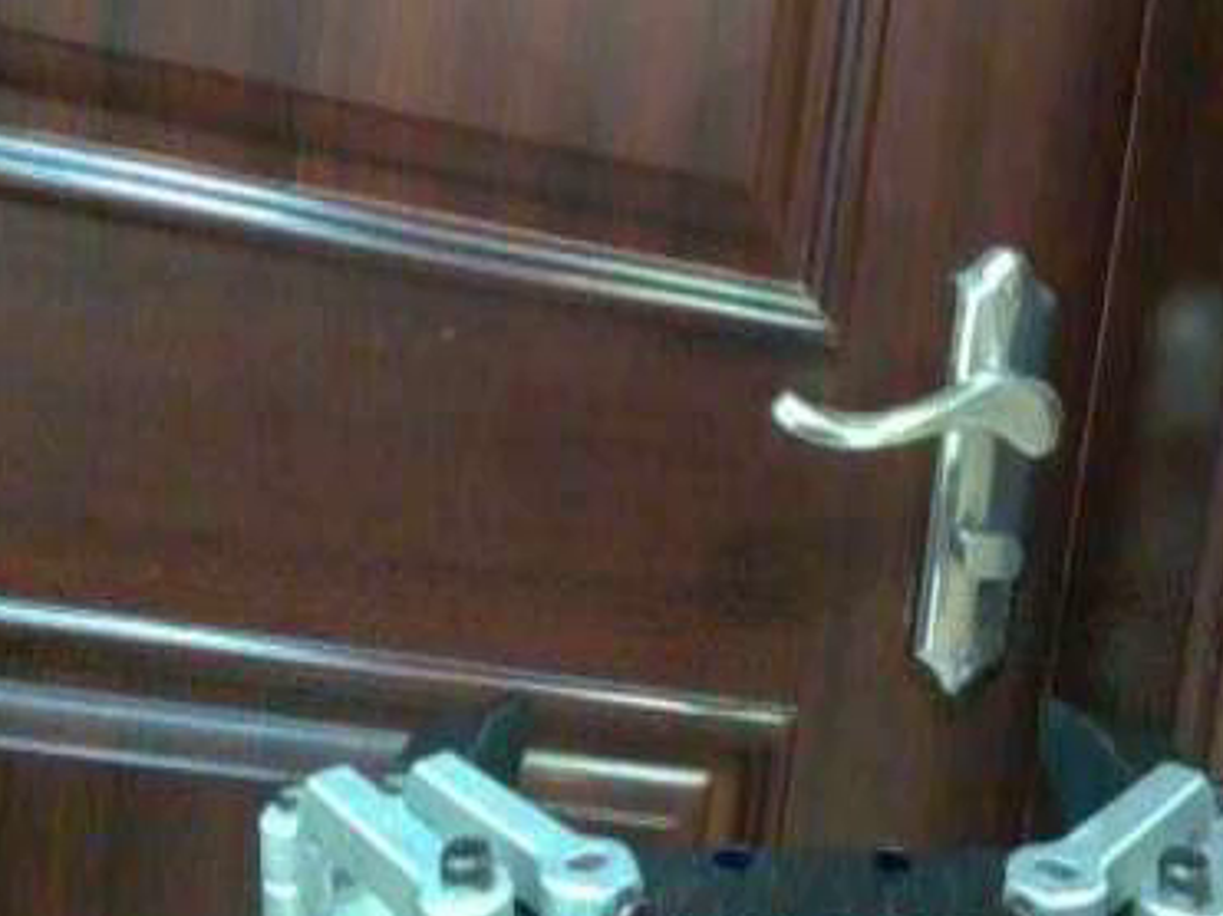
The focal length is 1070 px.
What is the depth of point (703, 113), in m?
0.434
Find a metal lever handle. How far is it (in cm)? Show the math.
Position in the image: (1007, 406)
Edge pixels: (773, 406), (1059, 416)
Apparent size = sqrt((1059 - 773)^2 + (416 - 406)^2) = 286 px
Physical size: about 11.4 cm
Distance = focal length * physical size / apparent size = 1070 * 11.4 / 286 = 42.7 cm
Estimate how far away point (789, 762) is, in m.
0.463
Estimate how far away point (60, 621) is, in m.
0.413
